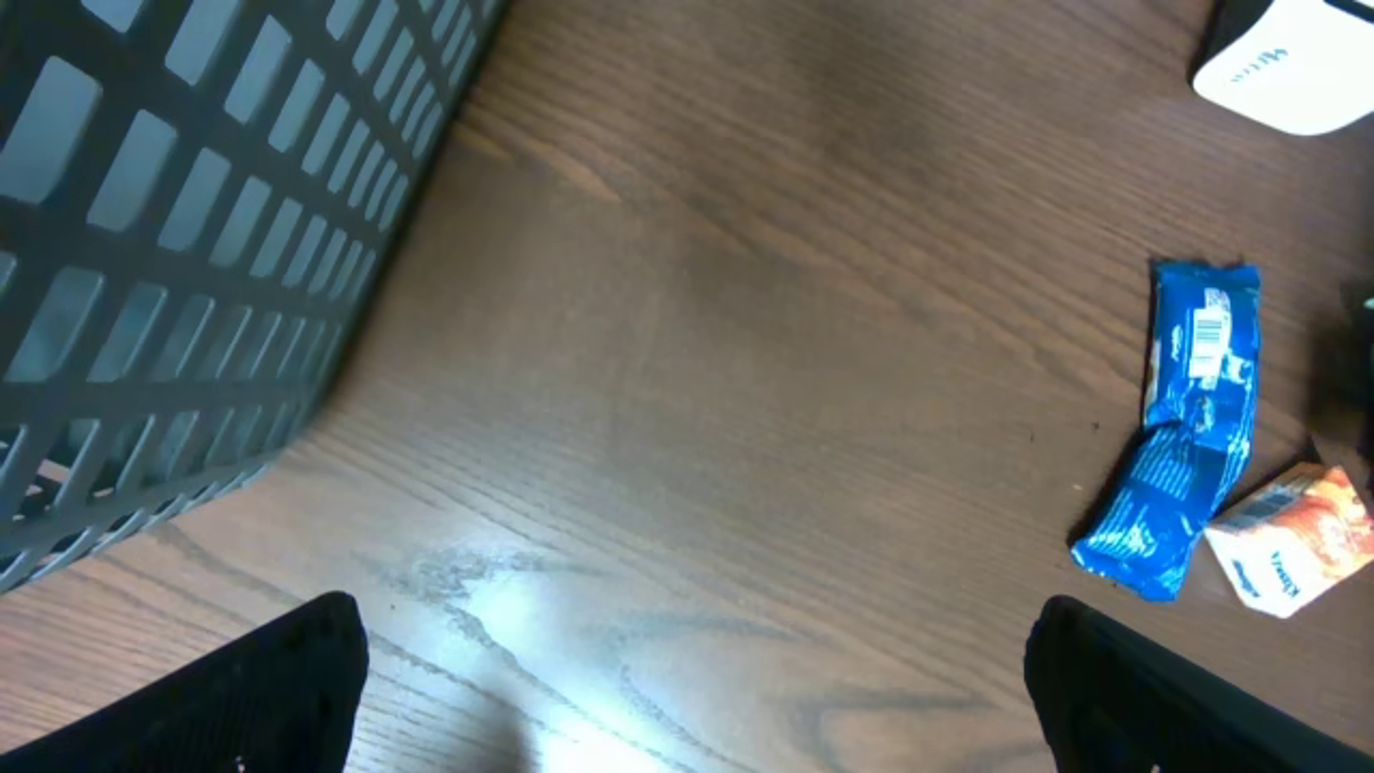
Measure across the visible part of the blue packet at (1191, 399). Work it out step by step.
Real span ≈ 18.8 cm
Edges: (1135, 589), (1230, 268)
Span in pixels = √((1230 - 1135)² + (589 - 268)²) = 335 px
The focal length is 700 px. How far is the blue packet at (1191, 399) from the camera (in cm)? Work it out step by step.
Distance from the camera = focal length · real span / span in pixels = 700 · 18.8 / 335 = 39.3 cm
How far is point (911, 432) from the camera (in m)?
0.379
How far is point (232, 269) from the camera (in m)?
0.210
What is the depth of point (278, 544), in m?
0.347
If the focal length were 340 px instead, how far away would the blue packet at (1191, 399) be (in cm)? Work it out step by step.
Distance from the camera = focal length · real span / span in pixels = 340 · 18.8 / 335 = 19.1 cm
